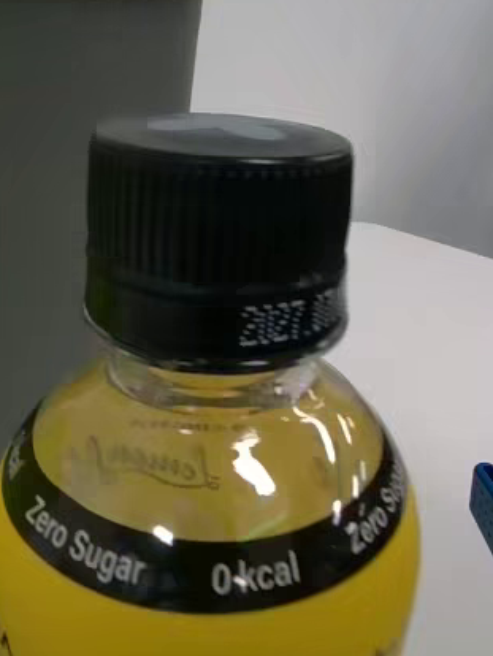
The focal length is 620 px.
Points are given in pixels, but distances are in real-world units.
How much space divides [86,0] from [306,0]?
15.73 inches

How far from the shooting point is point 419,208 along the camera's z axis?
0.861m

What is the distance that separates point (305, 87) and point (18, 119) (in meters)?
0.425

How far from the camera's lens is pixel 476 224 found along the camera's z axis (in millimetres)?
1035

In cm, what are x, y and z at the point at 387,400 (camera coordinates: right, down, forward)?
(9.1, 4.6, 40.4)

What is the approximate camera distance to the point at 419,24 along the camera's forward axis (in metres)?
0.702

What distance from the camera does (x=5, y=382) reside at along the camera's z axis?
0.899ft

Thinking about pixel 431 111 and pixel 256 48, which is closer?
pixel 256 48

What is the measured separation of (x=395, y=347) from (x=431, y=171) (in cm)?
46.9

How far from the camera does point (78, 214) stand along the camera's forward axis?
24.8 cm

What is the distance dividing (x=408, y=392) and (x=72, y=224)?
0.841 feet

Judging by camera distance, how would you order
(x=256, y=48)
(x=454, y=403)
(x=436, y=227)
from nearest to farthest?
(x=454, y=403)
(x=256, y=48)
(x=436, y=227)

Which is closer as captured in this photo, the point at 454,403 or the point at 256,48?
the point at 454,403

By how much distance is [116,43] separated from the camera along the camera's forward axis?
22.3 cm

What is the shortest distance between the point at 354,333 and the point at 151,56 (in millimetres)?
295

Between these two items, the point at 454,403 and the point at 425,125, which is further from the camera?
the point at 425,125

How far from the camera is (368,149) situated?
717 mm

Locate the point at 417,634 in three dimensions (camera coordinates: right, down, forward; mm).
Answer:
(69, 123, 252)

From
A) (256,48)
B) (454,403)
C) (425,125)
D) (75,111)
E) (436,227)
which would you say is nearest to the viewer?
(75,111)

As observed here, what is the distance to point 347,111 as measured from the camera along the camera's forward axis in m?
0.660

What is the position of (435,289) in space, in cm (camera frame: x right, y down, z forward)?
(17.5, -3.6, 57.7)

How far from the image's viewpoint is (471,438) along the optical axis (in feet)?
1.223
